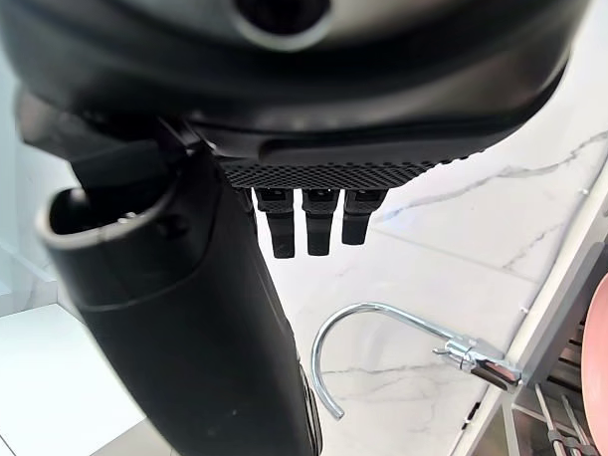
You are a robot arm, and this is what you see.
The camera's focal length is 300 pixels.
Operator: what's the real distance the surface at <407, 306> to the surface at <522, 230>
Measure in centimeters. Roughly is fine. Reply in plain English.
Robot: distance from the surface at <407, 306> to the surface at <522, 230> is roughly 21 cm
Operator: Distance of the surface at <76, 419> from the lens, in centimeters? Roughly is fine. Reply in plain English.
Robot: The camera is separated from the surface at <76, 419> by 69 cm.
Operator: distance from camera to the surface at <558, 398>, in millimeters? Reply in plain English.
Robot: The surface at <558, 398> sits 358 mm from the camera.
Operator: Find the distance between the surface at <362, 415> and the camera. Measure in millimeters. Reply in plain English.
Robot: In this image, the depth of the surface at <362, 415> is roughly 599 mm.
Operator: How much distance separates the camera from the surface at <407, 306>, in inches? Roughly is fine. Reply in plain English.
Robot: The range from the camera to the surface at <407, 306> is 21 in.
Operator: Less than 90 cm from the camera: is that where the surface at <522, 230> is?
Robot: Yes.
